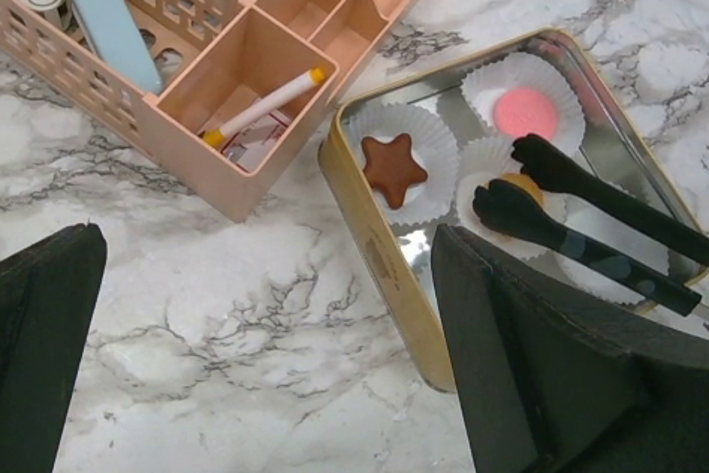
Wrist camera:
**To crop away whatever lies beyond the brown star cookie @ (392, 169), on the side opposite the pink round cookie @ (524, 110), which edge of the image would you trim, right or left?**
Left.

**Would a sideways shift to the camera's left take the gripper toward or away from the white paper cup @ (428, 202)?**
Away from.

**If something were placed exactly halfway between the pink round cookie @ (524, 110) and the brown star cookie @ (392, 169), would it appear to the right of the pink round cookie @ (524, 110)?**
No.

